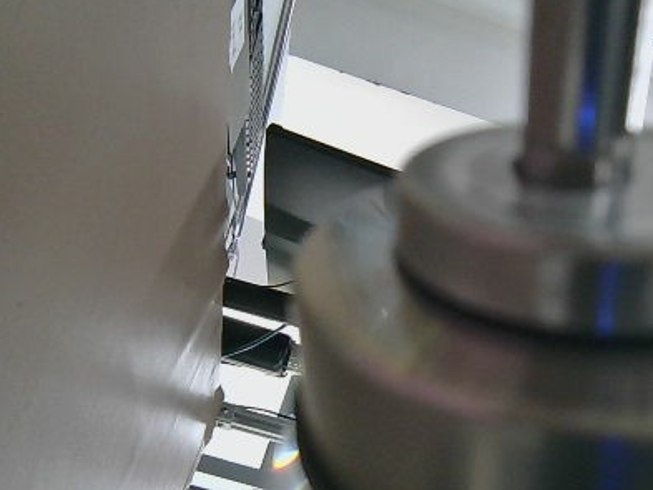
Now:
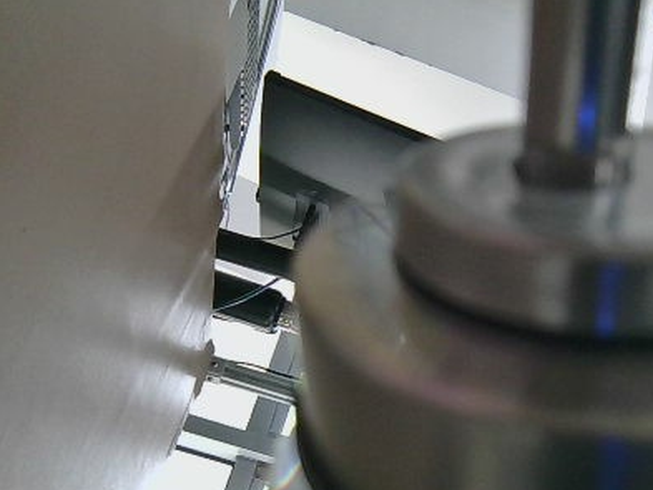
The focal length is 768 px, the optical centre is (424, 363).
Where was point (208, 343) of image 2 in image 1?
[218, 389]
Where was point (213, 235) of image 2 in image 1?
[219, 284]
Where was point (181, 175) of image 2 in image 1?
[185, 230]
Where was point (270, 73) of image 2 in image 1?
[271, 126]
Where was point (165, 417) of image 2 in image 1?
[174, 468]
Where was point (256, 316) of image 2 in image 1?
[266, 361]
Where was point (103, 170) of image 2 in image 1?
[103, 235]
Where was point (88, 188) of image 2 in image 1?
[88, 255]
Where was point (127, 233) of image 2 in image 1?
[129, 293]
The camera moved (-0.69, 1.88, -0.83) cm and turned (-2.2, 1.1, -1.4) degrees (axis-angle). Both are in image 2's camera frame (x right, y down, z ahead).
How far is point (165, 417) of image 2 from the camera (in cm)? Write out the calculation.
Same point in image 1: (174, 468)
Lens distortion: small
Without the rotation = (174, 468) rotated by (2.2, -1.1, 1.4) degrees = (157, 432)
Shift in y = 432 - 417 = 15 px
Pixels from centre = 432 - 363 = 69 px
Depth = (focal length × move down - pixels from centre × move ahead) / shift = (768 × 1.88 - 69 × (-0.83)) / 15 = (1443.84 - (-57.27)) / 15 = 1501.11 / 15 = 100.1 cm
